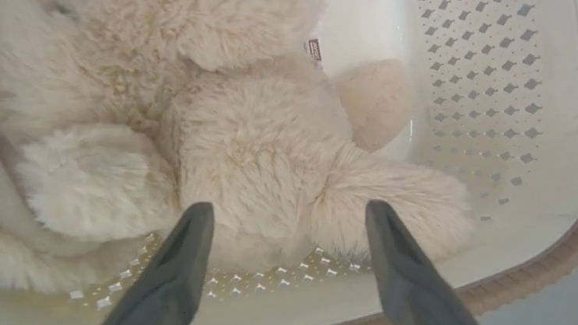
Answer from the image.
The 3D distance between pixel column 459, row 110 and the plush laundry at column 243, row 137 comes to 17.1 centimeters.
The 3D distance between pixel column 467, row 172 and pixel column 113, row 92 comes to 21.1 centimeters.
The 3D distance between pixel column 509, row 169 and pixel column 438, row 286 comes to 17.1 centimeters.
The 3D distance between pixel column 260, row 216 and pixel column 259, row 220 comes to 0.2 centimeters.
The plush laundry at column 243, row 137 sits 16.0 centimeters from the camera.
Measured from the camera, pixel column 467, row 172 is 24.5 centimeters away.
